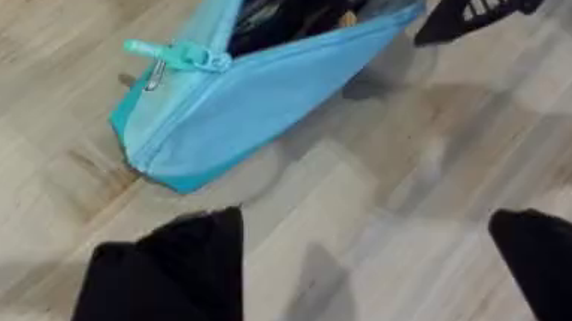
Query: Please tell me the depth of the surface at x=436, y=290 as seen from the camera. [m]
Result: The camera is 0.423 m from the surface at x=436, y=290.
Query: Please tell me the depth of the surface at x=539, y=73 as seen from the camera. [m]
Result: The camera is 0.512 m from the surface at x=539, y=73.
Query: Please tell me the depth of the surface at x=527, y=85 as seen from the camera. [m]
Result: The camera is 0.504 m from the surface at x=527, y=85.
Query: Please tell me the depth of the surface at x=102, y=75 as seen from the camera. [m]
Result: The camera is 0.377 m from the surface at x=102, y=75.
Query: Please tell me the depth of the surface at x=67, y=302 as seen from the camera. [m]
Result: The camera is 0.333 m from the surface at x=67, y=302.
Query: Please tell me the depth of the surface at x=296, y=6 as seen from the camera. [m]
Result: The camera is 0.410 m from the surface at x=296, y=6.
